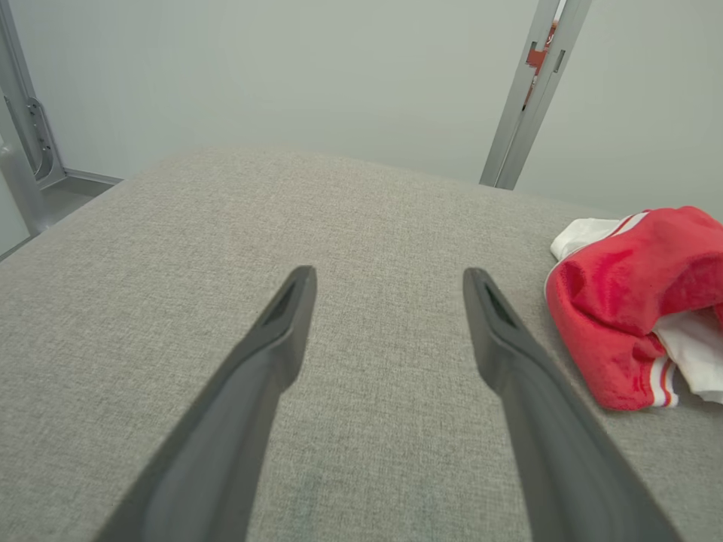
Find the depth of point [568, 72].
0.585 metres
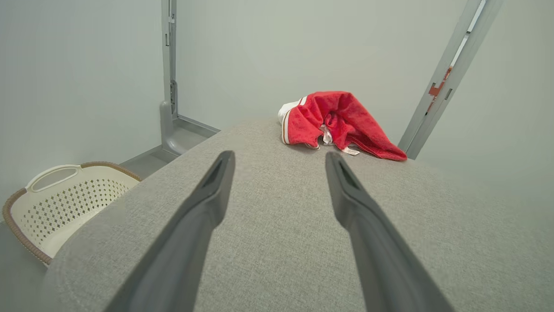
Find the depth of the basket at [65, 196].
0.550 metres
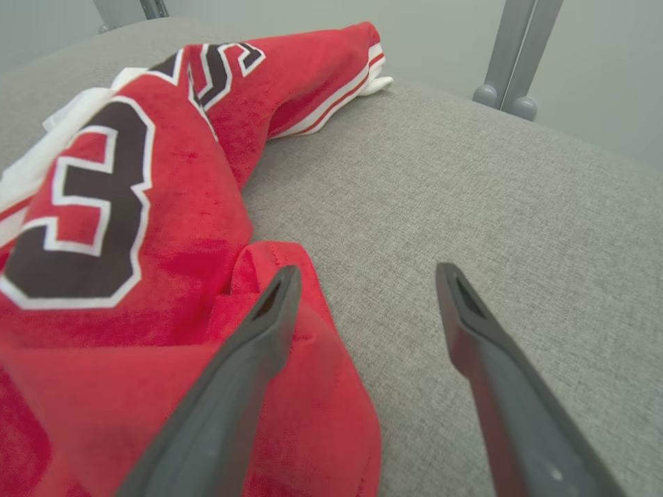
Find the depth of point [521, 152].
0.233 metres
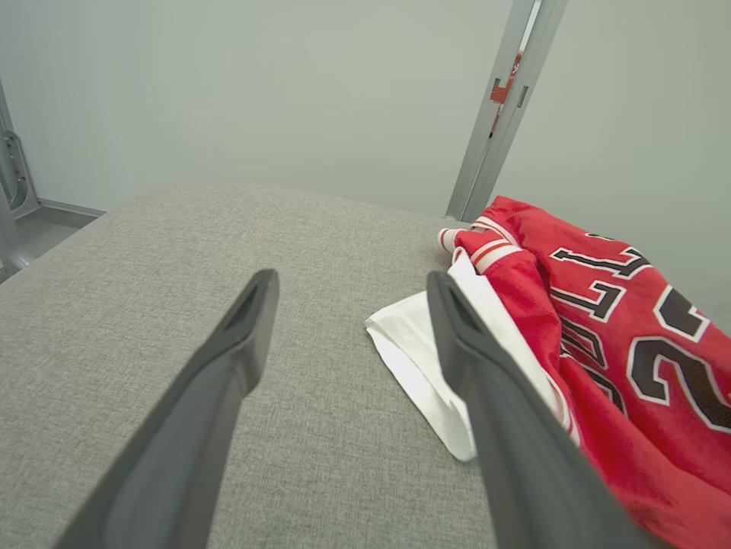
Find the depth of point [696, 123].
0.635 metres
